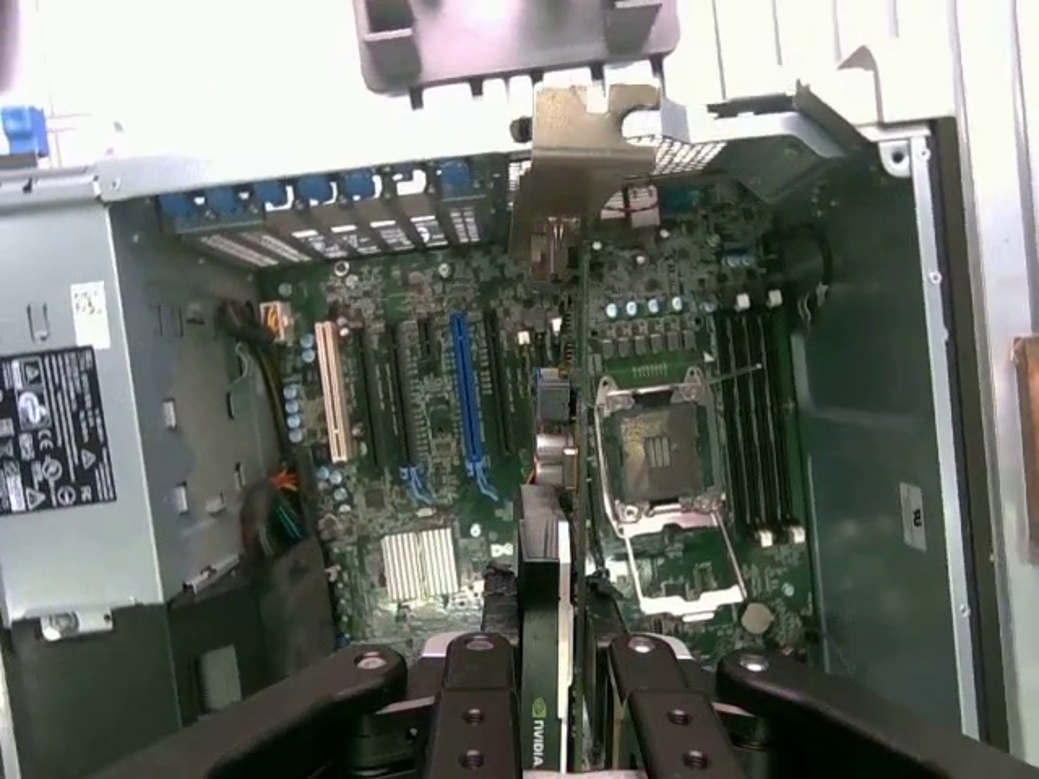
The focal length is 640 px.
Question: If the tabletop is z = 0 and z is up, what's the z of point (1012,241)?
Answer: 156 millimeters

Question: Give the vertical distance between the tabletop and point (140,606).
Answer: 126 millimeters

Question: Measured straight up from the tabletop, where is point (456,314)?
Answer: 0 millimeters

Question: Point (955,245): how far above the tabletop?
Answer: 151 millimeters

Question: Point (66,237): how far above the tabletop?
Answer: 144 millimeters

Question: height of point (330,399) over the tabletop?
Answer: 0 millimeters

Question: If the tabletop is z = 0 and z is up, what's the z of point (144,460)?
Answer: 131 millimeters

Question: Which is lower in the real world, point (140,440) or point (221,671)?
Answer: point (221,671)

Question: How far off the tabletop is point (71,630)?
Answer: 126 millimeters

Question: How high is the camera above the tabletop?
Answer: 394 millimeters

